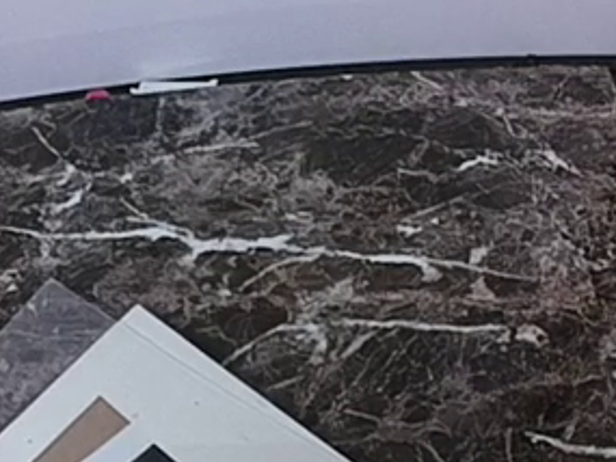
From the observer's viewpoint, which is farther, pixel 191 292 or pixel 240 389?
pixel 191 292

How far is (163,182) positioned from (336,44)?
0.167 meters

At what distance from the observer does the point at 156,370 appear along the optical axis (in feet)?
1.181

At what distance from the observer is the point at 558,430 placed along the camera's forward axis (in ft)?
1.069

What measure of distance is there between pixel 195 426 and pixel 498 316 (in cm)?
16.2

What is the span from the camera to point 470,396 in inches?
13.49

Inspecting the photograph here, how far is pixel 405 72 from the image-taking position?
0.502 m

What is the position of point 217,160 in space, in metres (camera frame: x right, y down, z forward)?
(-0.057, -0.044, 0.460)

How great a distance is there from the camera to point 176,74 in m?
0.544

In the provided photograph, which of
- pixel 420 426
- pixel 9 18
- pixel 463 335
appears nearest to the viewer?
pixel 420 426

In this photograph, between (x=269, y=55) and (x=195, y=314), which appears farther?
(x=269, y=55)

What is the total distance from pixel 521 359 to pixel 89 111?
336 mm

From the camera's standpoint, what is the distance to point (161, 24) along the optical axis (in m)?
0.508

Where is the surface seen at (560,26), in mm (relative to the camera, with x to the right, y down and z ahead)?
(184, -151, 508)

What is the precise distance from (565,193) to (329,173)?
0.142m

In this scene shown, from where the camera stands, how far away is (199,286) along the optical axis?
399 mm

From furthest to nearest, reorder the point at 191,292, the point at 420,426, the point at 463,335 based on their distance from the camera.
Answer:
1. the point at 191,292
2. the point at 463,335
3. the point at 420,426

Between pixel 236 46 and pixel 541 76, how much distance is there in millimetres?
216

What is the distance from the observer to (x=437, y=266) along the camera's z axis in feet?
1.290

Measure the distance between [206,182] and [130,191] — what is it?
1.90 inches

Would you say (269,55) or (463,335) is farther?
(269,55)

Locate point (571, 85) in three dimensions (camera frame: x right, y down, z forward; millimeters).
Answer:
(181, -101, 481)

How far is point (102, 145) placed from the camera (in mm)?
480
